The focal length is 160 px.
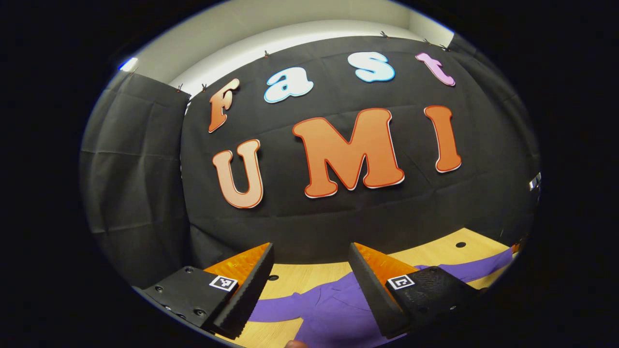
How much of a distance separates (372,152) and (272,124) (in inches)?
16.90

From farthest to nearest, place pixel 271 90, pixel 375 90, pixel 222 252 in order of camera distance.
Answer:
pixel 222 252 → pixel 271 90 → pixel 375 90

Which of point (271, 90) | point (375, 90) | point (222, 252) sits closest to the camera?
point (375, 90)

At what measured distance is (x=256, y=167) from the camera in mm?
653

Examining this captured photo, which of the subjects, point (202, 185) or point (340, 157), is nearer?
point (340, 157)

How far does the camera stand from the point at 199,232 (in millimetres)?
779

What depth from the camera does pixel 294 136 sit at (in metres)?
0.597

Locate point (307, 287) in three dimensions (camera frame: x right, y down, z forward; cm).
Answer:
(-0.2, 51.2, 48.0)

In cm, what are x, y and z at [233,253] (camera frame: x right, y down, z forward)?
(-45.6, 53.2, 76.8)

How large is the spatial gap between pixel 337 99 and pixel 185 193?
3.538 ft

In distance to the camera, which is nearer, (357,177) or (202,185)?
(357,177)

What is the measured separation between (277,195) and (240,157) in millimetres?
278

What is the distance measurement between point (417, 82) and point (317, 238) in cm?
96.9

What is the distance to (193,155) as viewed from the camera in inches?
30.70

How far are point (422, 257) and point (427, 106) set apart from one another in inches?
29.87

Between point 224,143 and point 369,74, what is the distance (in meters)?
0.826

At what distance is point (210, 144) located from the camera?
0.759m

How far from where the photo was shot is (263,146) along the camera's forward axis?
63.8cm

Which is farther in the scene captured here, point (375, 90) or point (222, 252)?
point (222, 252)

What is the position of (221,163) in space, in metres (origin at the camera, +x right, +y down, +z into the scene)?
(-0.454, -0.083, 0.720)

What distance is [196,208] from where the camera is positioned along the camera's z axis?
777 mm

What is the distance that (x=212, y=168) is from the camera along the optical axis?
74.9 cm

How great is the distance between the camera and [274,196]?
2.131ft
